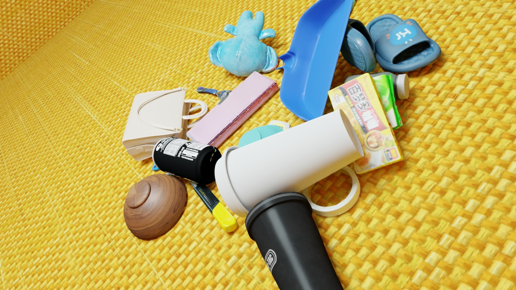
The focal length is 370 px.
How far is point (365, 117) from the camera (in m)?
0.60
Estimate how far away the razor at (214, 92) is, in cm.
97.4
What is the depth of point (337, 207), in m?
0.60
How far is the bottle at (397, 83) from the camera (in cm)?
67.8
